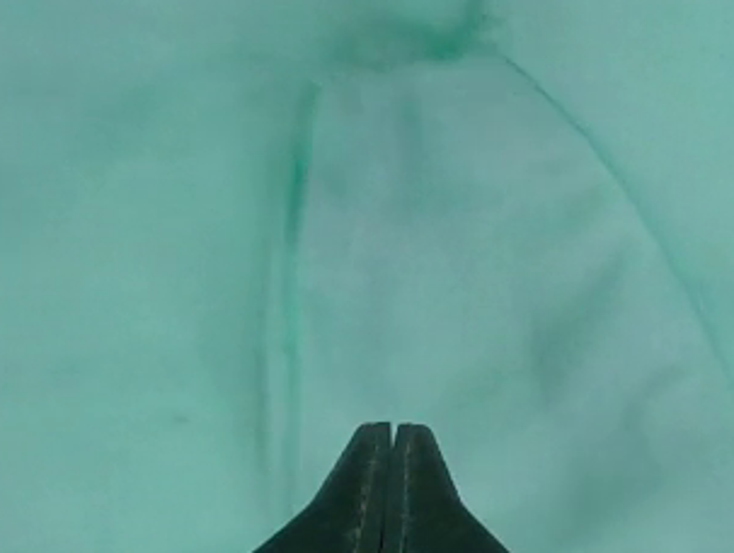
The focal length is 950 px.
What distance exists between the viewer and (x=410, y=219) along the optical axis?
0.219 meters

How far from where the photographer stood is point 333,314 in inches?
9.06

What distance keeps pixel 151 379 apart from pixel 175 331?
16 mm

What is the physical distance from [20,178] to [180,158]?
0.122ft

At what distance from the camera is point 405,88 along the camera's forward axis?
0.682 ft

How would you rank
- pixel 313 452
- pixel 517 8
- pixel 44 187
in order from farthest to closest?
pixel 313 452
pixel 44 187
pixel 517 8

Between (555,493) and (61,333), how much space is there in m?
0.132

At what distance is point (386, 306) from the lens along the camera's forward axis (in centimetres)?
22.9

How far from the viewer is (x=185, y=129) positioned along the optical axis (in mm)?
215

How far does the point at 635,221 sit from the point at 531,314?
33 mm

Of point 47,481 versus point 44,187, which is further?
point 47,481

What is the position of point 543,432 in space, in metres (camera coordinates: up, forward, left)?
(-0.040, 0.240, -0.045)

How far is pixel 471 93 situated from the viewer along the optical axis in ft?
0.679

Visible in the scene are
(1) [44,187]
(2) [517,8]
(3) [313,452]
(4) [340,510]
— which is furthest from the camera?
(3) [313,452]

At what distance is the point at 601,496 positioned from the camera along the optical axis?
0.247m

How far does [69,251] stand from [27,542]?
8.9cm

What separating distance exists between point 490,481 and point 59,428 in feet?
0.368

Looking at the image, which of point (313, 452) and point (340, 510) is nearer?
point (340, 510)

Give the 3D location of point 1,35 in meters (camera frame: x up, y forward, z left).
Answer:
(0.051, 0.209, 0.077)

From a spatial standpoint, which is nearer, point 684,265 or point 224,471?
point 684,265

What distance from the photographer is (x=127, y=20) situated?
20.6cm

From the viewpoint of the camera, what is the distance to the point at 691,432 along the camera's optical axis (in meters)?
0.237

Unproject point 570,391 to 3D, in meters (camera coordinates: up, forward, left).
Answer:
(-0.029, 0.235, -0.051)
